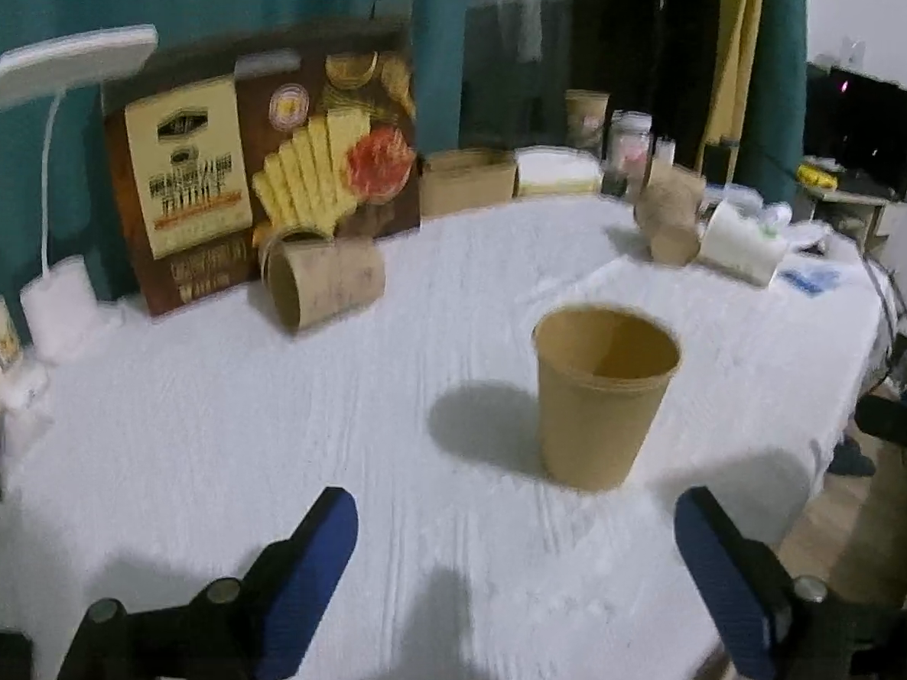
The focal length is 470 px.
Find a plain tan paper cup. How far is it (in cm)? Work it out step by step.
Position in the image: (606, 364)
Opposite edges: (603, 306), (615, 485)
Span in the image = sqrt((615 - 603)^2 + (485 - 306)^2) = 179 px
Physical span: about 9.5 cm
Depth = focal length * physical span / span in the image = 470 * 9.5 / 179 = 24.9 cm
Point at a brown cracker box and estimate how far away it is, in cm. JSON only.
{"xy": [241, 139], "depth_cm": 35.6}
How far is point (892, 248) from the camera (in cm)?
146.3
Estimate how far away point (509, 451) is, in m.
0.268
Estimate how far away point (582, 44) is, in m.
1.135
